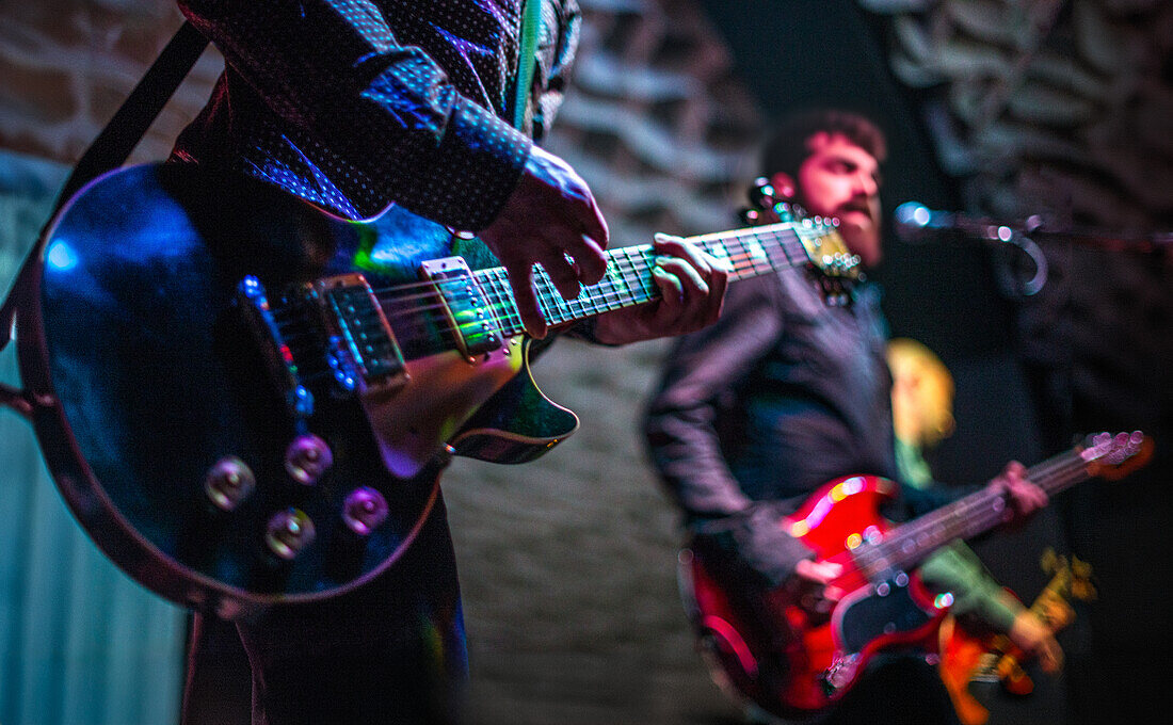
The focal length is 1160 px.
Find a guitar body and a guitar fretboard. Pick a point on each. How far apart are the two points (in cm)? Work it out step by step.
Guitar body: pixel (251, 386), depth: about 92.2 cm
Guitar fretboard: pixel (640, 275), depth: about 122.6 cm
Difference in the image plane: about 34.1 cm
Depth difference = 122.6 - 92.2 = 30.4 cm
Straight-line distance = sqrt(difference in the image plane^2 + depth difference^2) = sqrt(34.1^2 + 30.4^2) = 45.7 cm
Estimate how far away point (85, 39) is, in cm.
149.6
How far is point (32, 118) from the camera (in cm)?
139.9
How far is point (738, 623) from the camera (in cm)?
167.0
